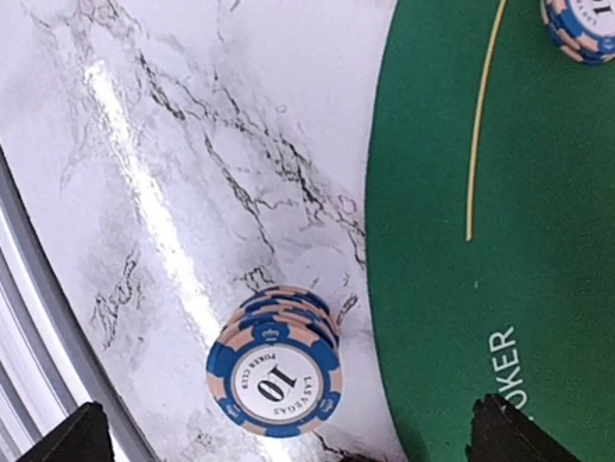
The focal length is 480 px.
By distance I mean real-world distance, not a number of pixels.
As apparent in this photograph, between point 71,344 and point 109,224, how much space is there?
55 millimetres

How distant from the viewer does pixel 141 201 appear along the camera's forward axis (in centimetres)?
16.8

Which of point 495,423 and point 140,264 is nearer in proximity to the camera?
point 495,423

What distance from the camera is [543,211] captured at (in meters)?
0.16

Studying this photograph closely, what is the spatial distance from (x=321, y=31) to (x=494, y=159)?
7.7 centimetres

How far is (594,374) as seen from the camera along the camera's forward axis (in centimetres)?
17.3

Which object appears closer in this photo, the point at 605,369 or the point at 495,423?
the point at 495,423

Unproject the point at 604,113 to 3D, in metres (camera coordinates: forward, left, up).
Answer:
(0.159, -0.116, 0.043)

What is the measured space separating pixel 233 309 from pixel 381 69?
0.10 metres

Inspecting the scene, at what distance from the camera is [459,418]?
0.574ft

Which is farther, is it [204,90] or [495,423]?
[204,90]

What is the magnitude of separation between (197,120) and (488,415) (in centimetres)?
13.1

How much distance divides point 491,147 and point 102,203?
0.14 m

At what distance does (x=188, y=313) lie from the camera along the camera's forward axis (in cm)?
17.3

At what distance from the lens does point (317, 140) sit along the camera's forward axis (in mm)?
164

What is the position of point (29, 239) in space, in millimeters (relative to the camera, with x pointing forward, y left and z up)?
(173, 112, -5)

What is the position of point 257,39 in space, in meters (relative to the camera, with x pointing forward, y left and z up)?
(0.160, 0.018, 0.067)

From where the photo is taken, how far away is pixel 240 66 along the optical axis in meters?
0.16

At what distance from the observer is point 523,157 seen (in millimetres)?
162

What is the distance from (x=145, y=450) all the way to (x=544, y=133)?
0.20 m

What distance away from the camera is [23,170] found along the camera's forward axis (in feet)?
0.55
